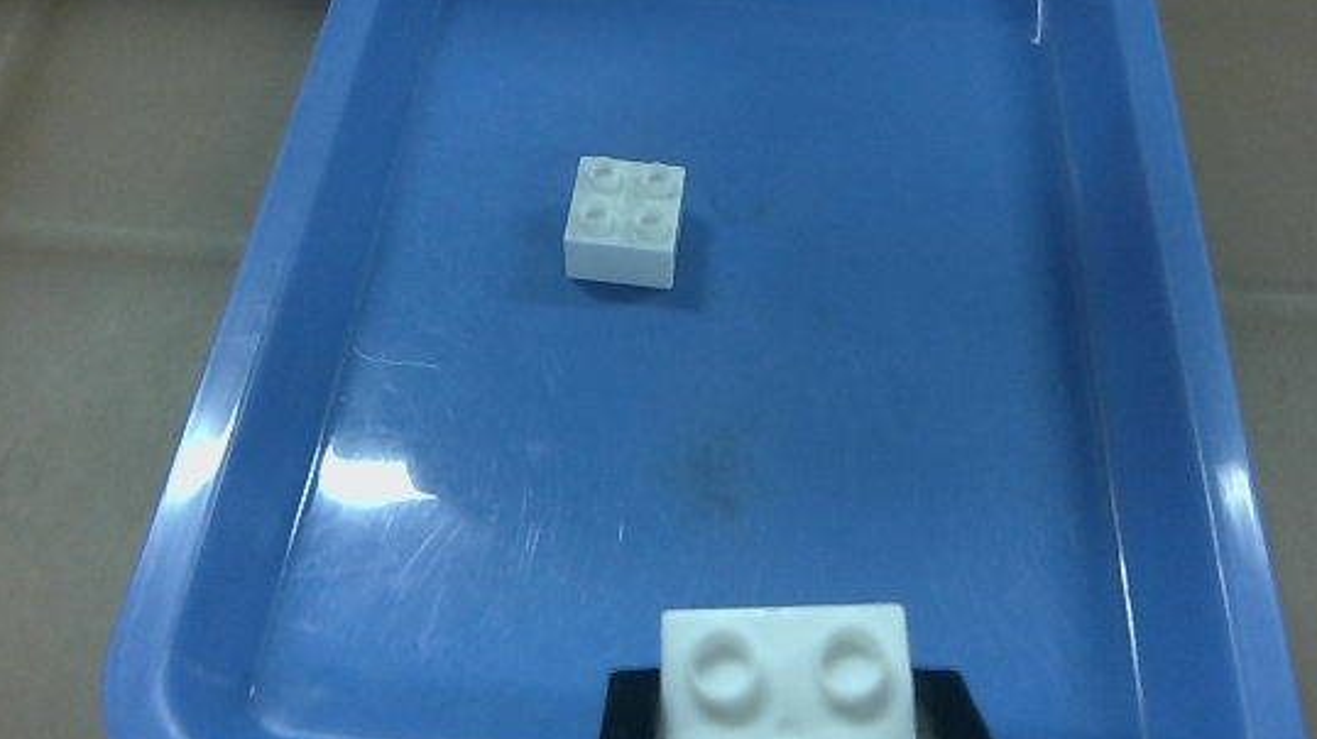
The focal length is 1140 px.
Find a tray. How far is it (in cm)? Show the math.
Pixel: (926, 380)
Opposite edges: (215, 337), (1224, 357)
Size in pixels = √((1224 - 215)² + (357 - 337)²) = 1009 px
Actual size ≈ 26.3 cm
Depth = focal length · actual size / size in pixels = 1140 · 26.3 / 1009 = 29.7 cm
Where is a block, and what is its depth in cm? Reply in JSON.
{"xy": [789, 735], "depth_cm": 13.7}
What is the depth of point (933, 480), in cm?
31.1
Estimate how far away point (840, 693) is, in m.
0.14
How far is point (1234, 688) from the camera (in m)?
0.26
